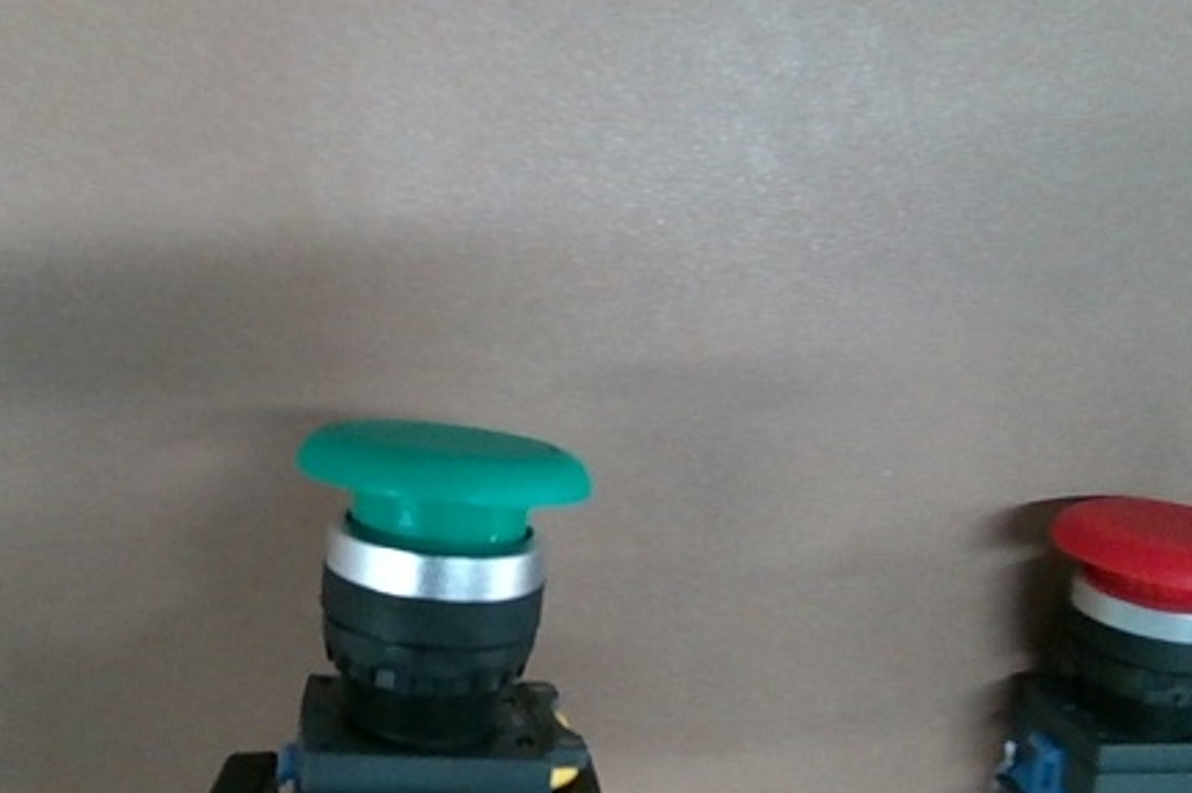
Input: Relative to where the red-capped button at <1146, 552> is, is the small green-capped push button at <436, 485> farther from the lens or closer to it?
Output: closer
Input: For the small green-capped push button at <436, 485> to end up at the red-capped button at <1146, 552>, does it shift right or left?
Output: right
